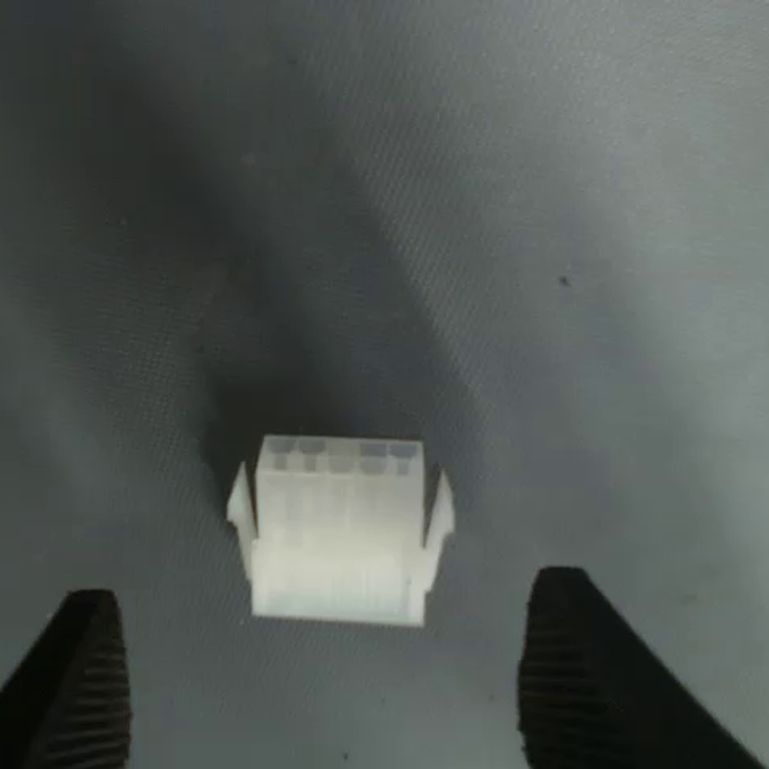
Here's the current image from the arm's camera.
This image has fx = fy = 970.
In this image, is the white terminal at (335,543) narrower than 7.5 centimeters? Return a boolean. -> True
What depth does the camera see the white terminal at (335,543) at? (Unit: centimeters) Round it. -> ~13 centimeters
